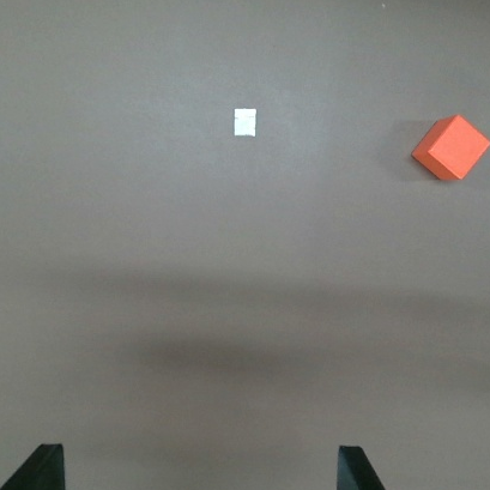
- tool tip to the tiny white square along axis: 38.1 cm
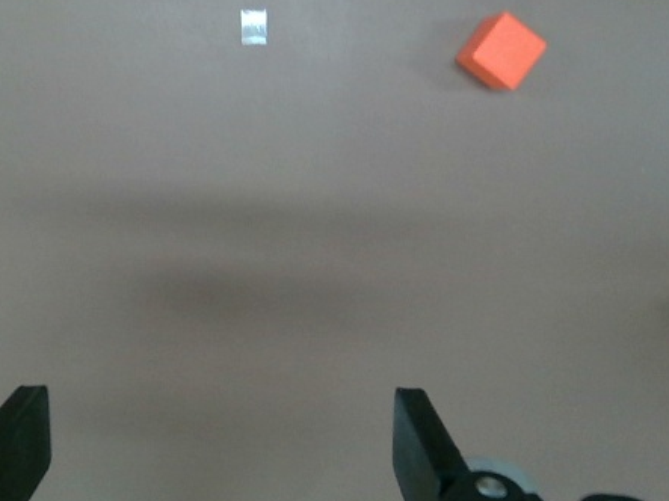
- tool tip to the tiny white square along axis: 41.0 cm
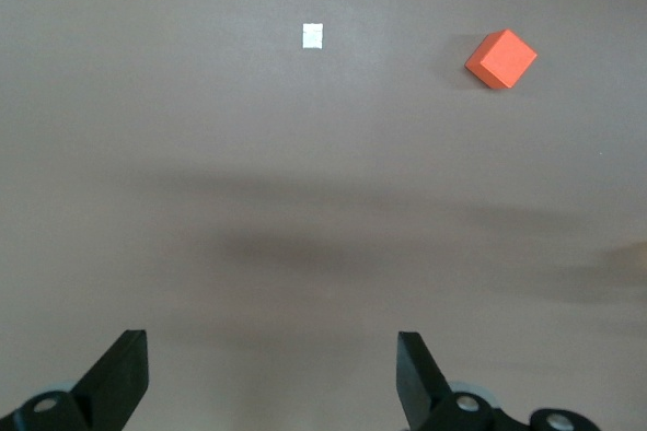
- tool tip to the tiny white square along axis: 38.2 cm
